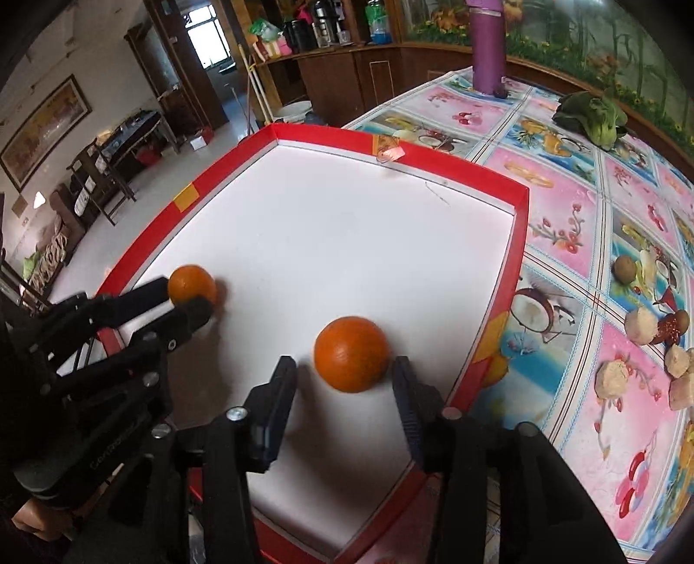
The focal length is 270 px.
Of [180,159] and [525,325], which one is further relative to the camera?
[180,159]

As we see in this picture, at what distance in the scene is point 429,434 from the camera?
0.229 ft

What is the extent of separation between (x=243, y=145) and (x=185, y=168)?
2717mm

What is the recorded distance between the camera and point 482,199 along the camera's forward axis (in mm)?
177

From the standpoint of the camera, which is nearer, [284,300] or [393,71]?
[284,300]

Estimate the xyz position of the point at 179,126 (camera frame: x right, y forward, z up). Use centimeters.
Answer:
(-237.7, 274.5, 241.0)

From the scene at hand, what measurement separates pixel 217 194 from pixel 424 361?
23.6 centimetres

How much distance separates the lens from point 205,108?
7.864 feet

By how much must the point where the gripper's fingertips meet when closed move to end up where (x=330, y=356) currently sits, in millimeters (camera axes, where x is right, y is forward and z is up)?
(-7, -22, 11)

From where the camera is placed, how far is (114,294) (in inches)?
6.71

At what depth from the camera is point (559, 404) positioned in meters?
0.102

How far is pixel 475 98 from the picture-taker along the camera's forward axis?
304mm

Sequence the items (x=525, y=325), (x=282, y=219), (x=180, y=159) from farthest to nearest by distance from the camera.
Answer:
(x=180, y=159) → (x=282, y=219) → (x=525, y=325)

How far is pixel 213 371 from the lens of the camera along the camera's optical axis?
0.456 feet

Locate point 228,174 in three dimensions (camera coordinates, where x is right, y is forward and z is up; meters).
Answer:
(-0.116, 0.232, 0.120)

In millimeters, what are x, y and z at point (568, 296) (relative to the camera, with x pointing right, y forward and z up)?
(149, 131, -2)

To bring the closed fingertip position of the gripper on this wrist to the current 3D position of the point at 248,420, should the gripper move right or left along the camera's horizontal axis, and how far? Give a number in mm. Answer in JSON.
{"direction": "left", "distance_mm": 32}

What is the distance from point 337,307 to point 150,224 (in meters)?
0.183

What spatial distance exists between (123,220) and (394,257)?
10.219ft

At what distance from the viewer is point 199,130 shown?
2600 millimetres

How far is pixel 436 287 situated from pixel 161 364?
0.476 ft

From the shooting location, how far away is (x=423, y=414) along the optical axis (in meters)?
0.077

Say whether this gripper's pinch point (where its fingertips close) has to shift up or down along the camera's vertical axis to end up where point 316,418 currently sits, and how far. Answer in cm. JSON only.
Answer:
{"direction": "down", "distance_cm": 2.4}

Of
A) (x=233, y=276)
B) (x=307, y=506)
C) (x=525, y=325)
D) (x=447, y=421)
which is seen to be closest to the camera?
(x=447, y=421)

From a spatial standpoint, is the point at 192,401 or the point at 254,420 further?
the point at 192,401

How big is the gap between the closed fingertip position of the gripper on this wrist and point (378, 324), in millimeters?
28

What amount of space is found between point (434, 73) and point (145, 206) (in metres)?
2.643
